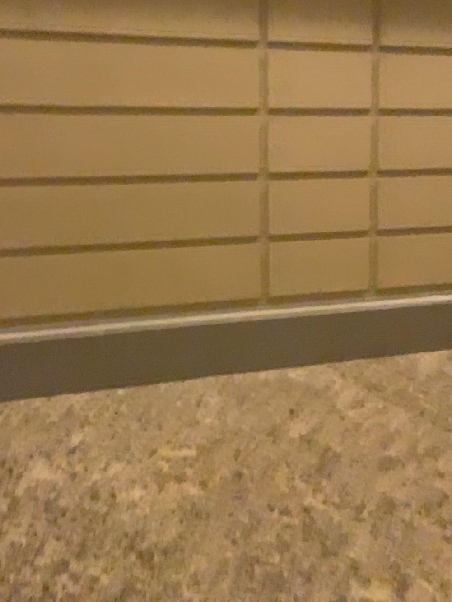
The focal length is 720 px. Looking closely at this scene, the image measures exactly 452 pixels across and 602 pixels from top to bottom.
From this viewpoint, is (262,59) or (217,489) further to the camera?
(262,59)

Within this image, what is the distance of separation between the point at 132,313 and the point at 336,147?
4.26 feet

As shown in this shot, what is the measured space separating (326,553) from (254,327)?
68.6 inches

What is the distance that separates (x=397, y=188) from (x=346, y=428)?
153cm

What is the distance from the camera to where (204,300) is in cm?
342

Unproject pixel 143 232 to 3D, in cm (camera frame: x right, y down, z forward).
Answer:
(-37, -31, 325)

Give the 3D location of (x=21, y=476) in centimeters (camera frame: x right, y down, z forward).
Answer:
(-65, 56, 230)

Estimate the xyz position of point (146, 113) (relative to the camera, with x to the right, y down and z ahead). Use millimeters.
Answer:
(-354, -837, 3178)

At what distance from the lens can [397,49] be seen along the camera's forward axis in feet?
11.9

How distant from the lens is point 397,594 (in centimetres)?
167

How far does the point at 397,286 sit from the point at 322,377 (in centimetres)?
75

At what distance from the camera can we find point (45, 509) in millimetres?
2073

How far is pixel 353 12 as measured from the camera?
349cm

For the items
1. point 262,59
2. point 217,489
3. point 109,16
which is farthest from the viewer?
point 262,59

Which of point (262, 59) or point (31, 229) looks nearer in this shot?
point (31, 229)

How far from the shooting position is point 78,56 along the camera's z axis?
303 cm

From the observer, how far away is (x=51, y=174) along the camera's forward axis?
306cm

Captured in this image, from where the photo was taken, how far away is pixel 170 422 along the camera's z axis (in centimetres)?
282

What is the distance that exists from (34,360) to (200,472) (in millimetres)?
1102

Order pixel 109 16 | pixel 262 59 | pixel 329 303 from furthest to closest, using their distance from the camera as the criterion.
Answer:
pixel 329 303, pixel 262 59, pixel 109 16

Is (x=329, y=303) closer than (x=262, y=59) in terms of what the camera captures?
No

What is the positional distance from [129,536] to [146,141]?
1.85 meters

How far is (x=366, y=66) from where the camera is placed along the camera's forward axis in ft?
11.7
